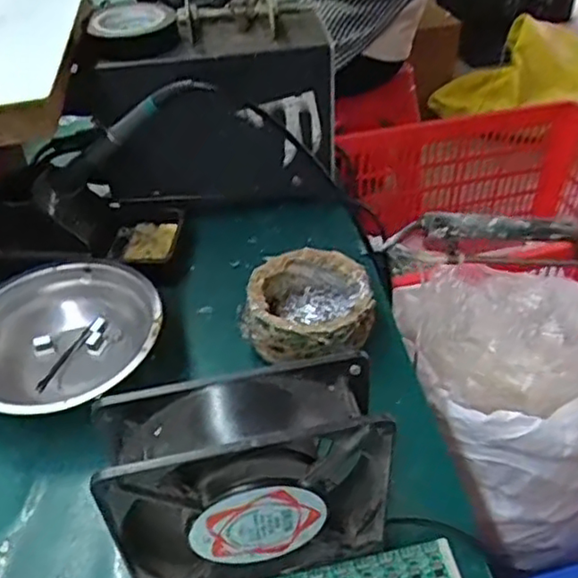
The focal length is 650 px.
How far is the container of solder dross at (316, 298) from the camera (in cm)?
44.2
